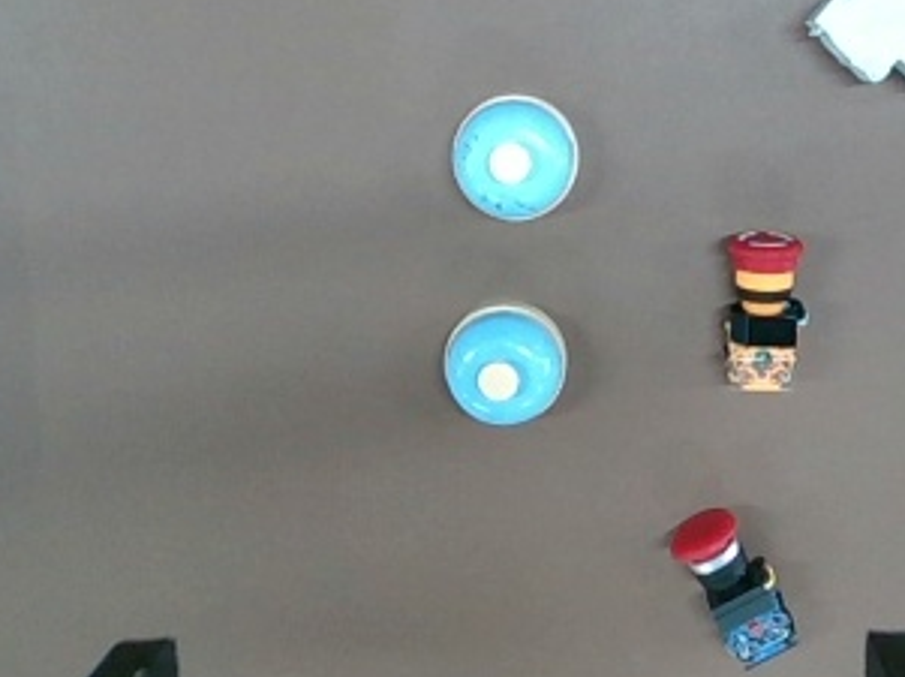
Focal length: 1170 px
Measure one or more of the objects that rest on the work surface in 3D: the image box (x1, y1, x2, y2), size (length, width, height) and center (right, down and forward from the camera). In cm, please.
- blue round cup: [454, 96, 580, 223], [5.9, 5.6, 4.0], [3.3, -9.1, 57.6] cm
- blue round cup: [445, 304, 568, 427], [6.1, 5.5, 4.0], [2.9, 1.1, 60.3] cm
- toy figurine: [725, 232, 809, 391], [8.0, 3.6, 3.2], [15.8, -1.4, 58.0] cm
- toy figurine: [670, 509, 797, 668], [7.8, 3.7, 3.2], [15.0, 12.9, 61.8] cm

